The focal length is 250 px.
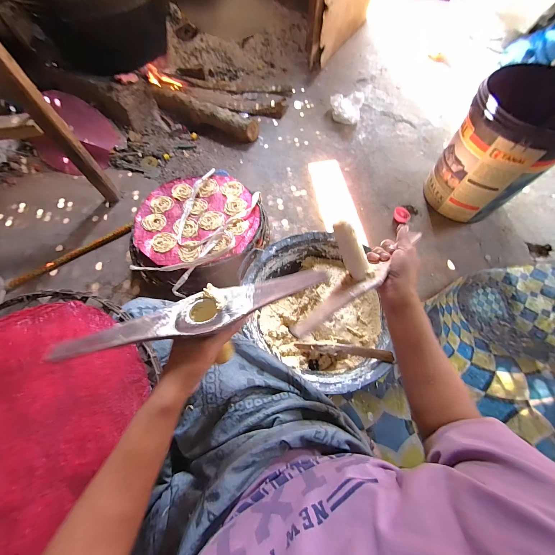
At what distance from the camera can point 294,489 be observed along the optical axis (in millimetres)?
265

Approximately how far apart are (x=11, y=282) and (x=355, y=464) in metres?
1.199

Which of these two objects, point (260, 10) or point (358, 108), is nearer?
point (358, 108)

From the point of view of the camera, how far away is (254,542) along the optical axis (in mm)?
231

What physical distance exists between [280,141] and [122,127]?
2.362 feet

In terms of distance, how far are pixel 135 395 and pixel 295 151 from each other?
1069 mm

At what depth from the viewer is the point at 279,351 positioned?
2.342 feet

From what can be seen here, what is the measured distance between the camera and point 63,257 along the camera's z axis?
2.963 ft

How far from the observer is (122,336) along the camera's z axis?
27.7 centimetres

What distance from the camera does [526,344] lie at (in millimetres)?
766

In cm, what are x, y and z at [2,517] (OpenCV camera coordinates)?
(-33.1, 28.9, 30.5)

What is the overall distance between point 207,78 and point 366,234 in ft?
3.870

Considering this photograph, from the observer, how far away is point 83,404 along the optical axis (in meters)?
0.356

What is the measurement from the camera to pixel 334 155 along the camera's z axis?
108.5cm

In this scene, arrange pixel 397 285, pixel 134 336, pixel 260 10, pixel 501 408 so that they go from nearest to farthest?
1. pixel 134 336
2. pixel 397 285
3. pixel 501 408
4. pixel 260 10

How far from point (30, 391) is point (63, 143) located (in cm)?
75.7

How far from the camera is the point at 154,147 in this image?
116.8cm

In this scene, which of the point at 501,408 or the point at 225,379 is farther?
the point at 501,408

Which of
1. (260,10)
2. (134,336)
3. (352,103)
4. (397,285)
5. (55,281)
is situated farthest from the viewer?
(260,10)

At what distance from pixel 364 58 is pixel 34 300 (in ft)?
5.869

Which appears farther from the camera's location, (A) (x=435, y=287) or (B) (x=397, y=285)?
(A) (x=435, y=287)

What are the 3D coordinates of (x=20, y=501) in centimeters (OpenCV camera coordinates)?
(-31.5, 27.5, 31.1)

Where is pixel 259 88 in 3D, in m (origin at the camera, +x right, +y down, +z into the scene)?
(-0.091, -0.960, 1.291)
